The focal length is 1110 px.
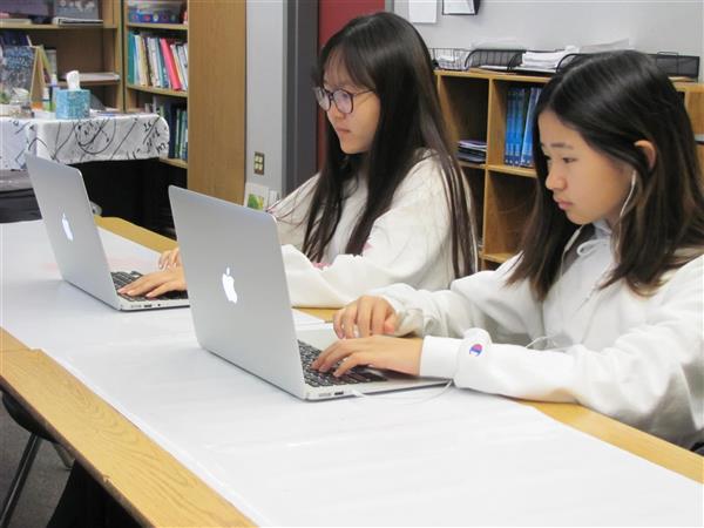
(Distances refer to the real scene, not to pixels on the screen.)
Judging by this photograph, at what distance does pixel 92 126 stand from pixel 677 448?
3.73 meters

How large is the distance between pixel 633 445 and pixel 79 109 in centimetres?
369

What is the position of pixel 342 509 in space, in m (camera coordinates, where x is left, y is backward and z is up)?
(0.01, -1.14, -0.25)

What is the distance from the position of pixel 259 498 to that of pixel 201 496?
0.06m

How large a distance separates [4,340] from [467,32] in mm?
2748

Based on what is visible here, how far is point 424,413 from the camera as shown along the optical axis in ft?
4.75

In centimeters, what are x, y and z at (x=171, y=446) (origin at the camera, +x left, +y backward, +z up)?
(21, -132, -22)

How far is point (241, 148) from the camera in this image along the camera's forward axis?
18.5 ft

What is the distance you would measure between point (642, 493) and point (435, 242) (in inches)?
39.8

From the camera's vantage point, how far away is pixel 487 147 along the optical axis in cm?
374

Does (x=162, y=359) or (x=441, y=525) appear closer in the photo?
(x=441, y=525)

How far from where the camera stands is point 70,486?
6.07 feet

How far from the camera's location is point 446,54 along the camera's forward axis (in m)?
3.86

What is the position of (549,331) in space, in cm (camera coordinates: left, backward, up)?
(-33, -183, -11)

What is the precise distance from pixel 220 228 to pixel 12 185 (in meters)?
1.62

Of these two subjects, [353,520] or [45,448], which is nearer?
[353,520]

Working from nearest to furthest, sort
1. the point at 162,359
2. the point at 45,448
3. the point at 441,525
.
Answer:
the point at 441,525
the point at 162,359
the point at 45,448

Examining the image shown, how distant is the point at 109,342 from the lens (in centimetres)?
178

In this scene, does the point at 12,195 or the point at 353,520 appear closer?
the point at 353,520

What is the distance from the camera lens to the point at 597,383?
1482mm

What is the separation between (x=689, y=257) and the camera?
5.20 ft

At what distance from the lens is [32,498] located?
9.10 ft

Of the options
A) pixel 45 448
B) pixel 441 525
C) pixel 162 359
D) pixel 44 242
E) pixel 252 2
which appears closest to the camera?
pixel 441 525
